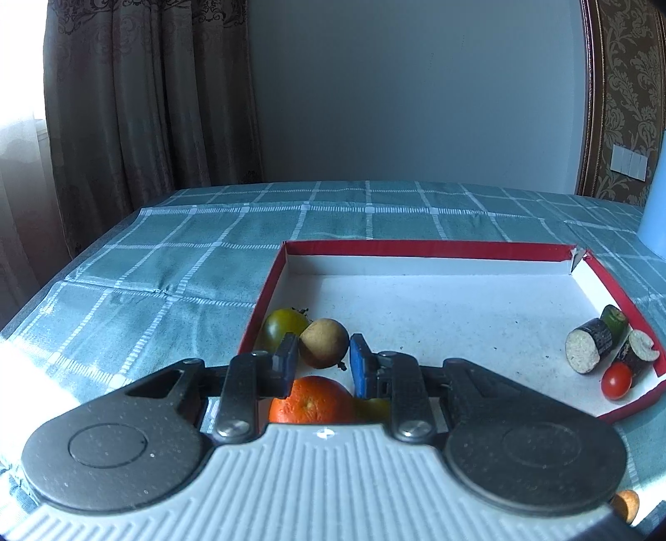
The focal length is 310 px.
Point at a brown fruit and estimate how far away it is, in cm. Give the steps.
Pixel: (324, 341)
Opposite edges: (305, 362), (342, 325)
Apparent size = √((342 - 305)² + (362 - 325)²) = 52 px
True size ≈ 2.5 cm
Distance from the camera = focal length × true size / apparent size = 310 × 2.5 / 52 = 14.9 cm
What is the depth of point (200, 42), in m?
0.80
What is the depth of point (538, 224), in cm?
38.1
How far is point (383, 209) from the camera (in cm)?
42.5
